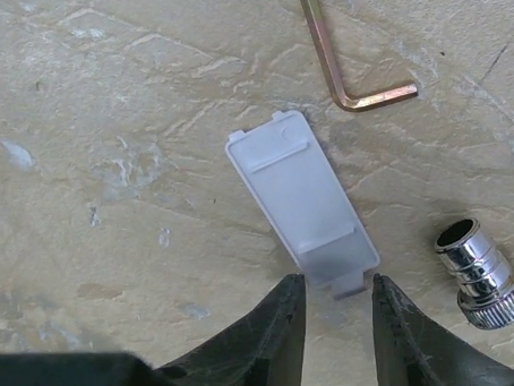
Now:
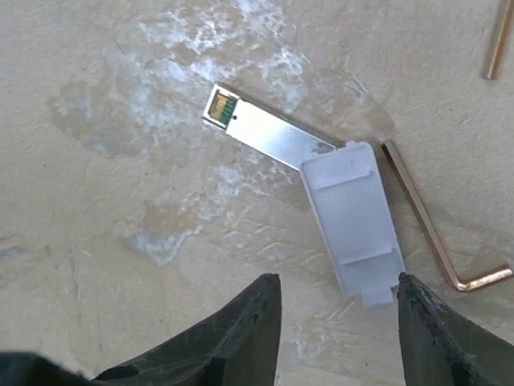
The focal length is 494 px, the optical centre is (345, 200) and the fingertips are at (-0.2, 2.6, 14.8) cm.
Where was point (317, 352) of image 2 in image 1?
[149, 180]
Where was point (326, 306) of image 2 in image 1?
[163, 117]
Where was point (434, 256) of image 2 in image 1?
[317, 57]
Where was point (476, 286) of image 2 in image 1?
[366, 105]
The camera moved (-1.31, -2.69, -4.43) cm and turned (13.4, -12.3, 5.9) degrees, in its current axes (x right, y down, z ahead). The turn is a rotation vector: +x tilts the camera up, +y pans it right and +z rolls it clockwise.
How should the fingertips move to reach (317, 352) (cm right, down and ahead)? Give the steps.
Same point in image 1: (149, 180)
Lens distortion: small
Corrected for the turn = (149, 180) rotated by (-13.4, 12.3, -5.9) degrees = (266, 309)
Parallax in x = 266 - 317 = -51 px
Pixels from centre = 266 - 345 = -79 px
Depth = (focal length × move right - pixels from centre × move ahead) / parallax = (494 × (-1.31) - (-79) × (-4.43)) / (-51) = (-647.14 - 349.97) / (-51) = -997.11 / (-51) = 19.6 cm
Right of the camera = (x - centre x) × depth / focal length = (317 - 345) × 19.6 / 494 = -1.1 cm
Down from the camera = (y - centre y) × depth / focal length = (352 - 200) × 19.6 / 494 = 6.0 cm
Offset = (right, down, depth) - fingertips = (-1.1, 6.0, 19.6) - (-0.2, 2.6, 14.8) = (-0.9, 3.4, 4.8) cm
Between the fingers? no
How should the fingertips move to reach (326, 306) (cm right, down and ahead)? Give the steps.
Same point in image 1: (163, 117)
Lens distortion: small
Corrected for the turn = (163, 117) rotated by (-13.4, 12.3, -5.9) degrees = (276, 248)
Parallax in y = 248 - 306 = -58 px
Pixels from centre = 248 - 200 = 48 px
Depth = (focal length × move down - pixels from centre × move ahead) / parallax = (494 × (-2.69) - 48 × (-4.43)) / (-58) = (-1328.86 - (-212.64)) / (-58) = -1116.22 / (-58) = 19.2 cm
Right of the camera = (x - centre x) × depth / focal length = (326 - 345) × 19.2 / 494 = -0.7 cm
Down from the camera = (y - centre y) × depth / focal length = (306 - 200) × 19.2 / 494 = 4.1 cm
Offset = (right, down, depth) - fingertips = (-0.7, 4.1, 19.2) - (-0.2, 2.6, 14.8) = (-0.5, 1.5, 4.4) cm
Between the fingers? no
